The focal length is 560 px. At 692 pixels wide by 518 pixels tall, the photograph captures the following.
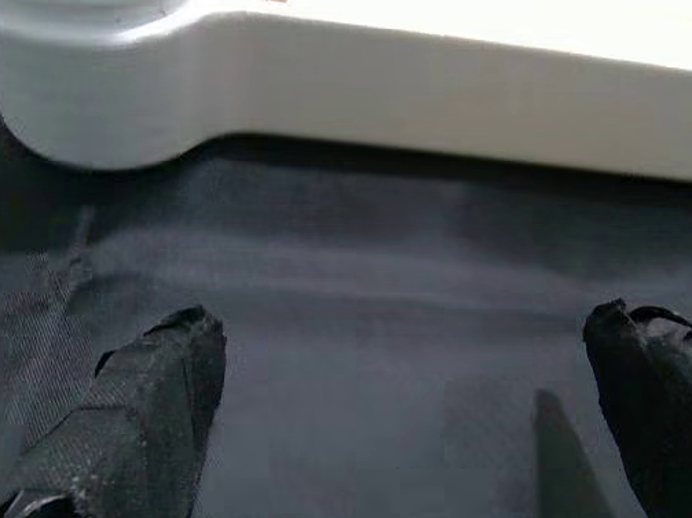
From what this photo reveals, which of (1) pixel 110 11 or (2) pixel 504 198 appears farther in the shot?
(2) pixel 504 198

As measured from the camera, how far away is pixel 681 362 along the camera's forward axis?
7.3 cm

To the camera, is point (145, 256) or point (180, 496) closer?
point (180, 496)

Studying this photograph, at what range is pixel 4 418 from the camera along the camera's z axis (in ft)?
0.322

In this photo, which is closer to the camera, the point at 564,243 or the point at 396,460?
the point at 396,460

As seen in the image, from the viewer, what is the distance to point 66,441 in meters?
0.062

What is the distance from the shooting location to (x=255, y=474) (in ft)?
0.323

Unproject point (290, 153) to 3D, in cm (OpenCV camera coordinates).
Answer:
(-1.4, -2.8, 14.7)

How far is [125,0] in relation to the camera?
0.347ft

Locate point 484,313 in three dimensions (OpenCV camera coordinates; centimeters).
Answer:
(3.2, 1.3, 12.7)

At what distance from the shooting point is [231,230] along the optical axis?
5.16 inches

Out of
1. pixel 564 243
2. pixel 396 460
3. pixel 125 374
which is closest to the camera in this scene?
pixel 125 374

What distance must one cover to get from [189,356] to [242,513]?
3.1 cm

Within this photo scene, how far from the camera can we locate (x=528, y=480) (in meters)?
0.103

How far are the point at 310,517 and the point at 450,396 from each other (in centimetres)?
3.7

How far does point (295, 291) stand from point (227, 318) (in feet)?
0.053

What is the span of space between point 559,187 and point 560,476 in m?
0.084

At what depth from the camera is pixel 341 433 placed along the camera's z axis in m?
0.106

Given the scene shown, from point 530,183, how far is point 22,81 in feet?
0.410

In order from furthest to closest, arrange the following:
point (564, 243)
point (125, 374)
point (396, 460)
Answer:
point (564, 243) → point (396, 460) → point (125, 374)

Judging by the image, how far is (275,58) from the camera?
0.417 ft

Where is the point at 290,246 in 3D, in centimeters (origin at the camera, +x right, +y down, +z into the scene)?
(-1.3, -0.3, 13.1)

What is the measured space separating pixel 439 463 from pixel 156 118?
9.7 centimetres
